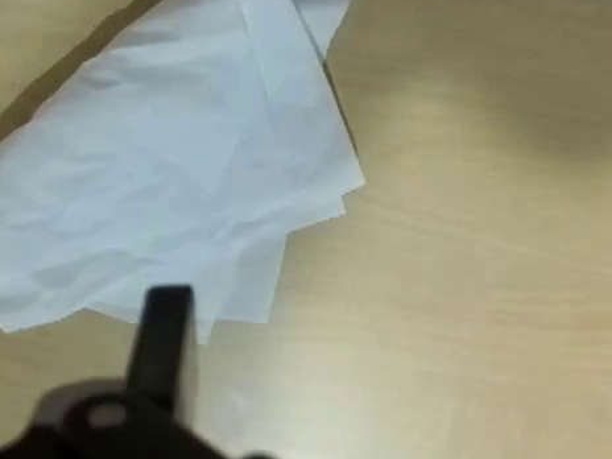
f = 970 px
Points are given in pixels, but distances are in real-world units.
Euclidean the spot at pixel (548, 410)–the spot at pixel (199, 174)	23.8 centimetres
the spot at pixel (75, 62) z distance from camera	46.7 centimetres
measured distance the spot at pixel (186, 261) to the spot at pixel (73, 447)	39.1 centimetres
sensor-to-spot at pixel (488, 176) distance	50.3 centimetres
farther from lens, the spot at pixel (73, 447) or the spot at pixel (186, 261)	the spot at pixel (186, 261)
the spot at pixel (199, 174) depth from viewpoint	48.1 centimetres
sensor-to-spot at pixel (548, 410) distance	54.6 centimetres
